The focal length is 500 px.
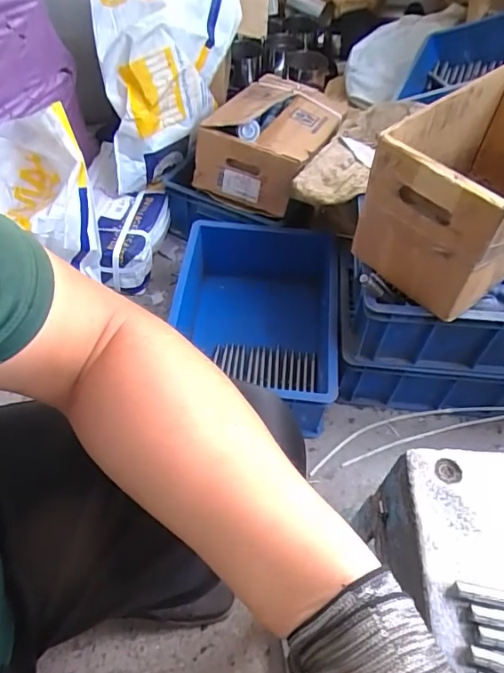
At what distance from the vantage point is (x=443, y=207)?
0.609m

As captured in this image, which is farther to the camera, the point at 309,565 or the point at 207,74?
the point at 207,74

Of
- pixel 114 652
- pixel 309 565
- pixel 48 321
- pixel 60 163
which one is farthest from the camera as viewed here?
pixel 60 163

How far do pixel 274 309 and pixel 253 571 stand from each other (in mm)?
793

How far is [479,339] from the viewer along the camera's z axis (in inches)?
29.92

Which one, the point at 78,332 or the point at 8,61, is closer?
the point at 78,332

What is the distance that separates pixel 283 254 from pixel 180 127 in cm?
36.1

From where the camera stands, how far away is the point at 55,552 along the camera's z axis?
378 mm

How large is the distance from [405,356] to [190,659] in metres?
0.553

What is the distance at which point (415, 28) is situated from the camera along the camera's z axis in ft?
4.308

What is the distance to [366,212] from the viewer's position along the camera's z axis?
70.9 cm

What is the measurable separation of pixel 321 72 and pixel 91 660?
140.8 cm

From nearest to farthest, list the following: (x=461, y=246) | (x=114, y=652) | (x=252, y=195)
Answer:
(x=461, y=246) → (x=114, y=652) → (x=252, y=195)

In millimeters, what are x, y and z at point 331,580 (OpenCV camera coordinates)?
(40, 123, 251)

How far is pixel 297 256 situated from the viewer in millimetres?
1010

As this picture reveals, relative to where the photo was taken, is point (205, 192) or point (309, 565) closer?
point (309, 565)

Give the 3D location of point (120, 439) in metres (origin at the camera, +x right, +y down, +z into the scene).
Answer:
(-0.086, 0.067, 0.322)

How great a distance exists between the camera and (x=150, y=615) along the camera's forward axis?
689 mm

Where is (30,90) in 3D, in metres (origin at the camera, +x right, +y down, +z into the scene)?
(-0.431, -0.479, 0.961)

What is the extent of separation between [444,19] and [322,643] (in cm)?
160.8

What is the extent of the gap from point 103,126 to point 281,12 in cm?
72.9

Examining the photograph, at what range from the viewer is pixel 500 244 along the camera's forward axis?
59.8 centimetres

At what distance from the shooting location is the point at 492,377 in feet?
2.724
